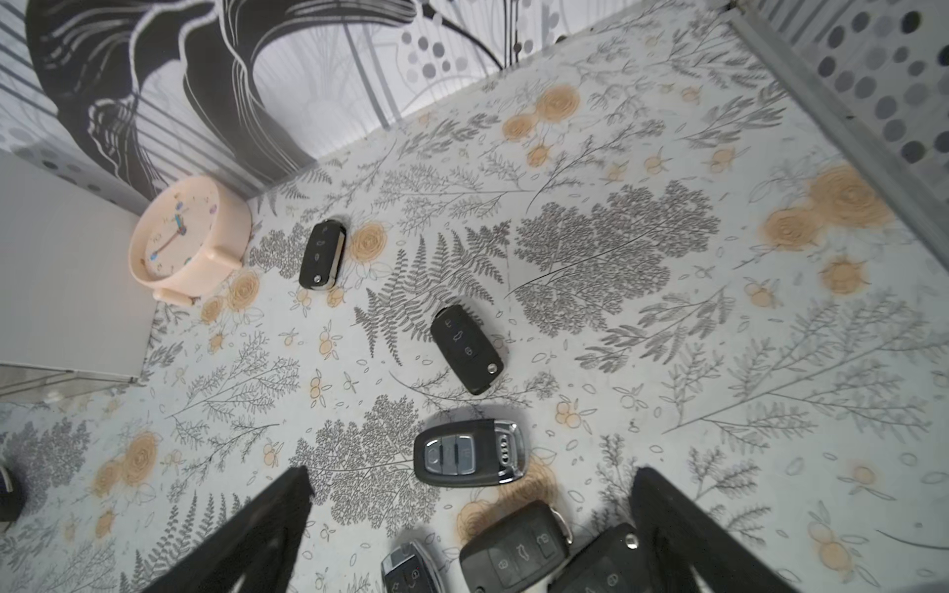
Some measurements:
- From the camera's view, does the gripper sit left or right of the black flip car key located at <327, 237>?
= right
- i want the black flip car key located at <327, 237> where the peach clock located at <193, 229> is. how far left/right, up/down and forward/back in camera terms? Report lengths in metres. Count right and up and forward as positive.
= [-0.163, +0.015, +0.041]
